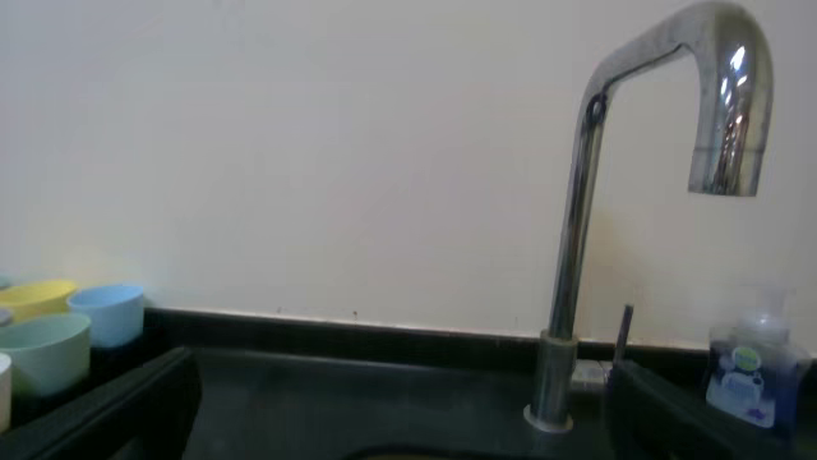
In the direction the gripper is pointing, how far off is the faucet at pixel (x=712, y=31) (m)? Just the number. 0.135
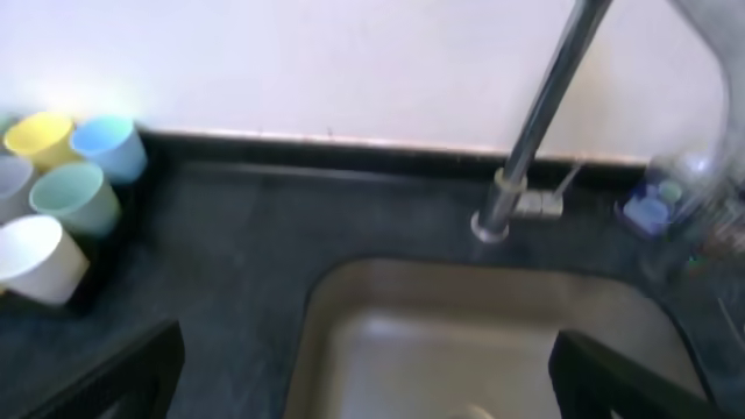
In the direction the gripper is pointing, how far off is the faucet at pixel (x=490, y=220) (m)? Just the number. 0.341
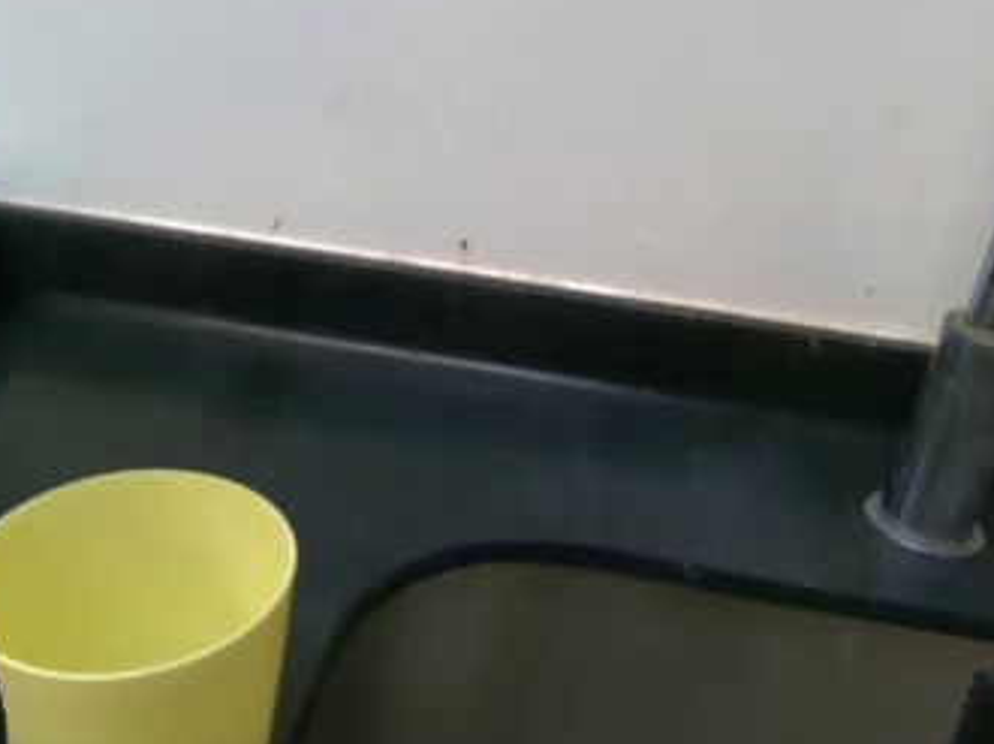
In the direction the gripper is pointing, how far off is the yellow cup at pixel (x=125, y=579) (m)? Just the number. 0.128
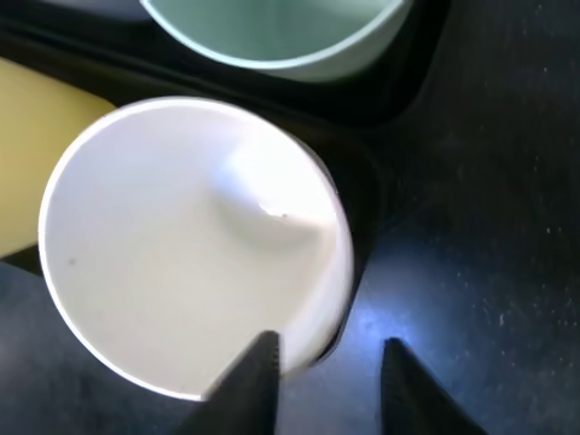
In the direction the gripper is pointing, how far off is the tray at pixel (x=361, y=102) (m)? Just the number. 0.095
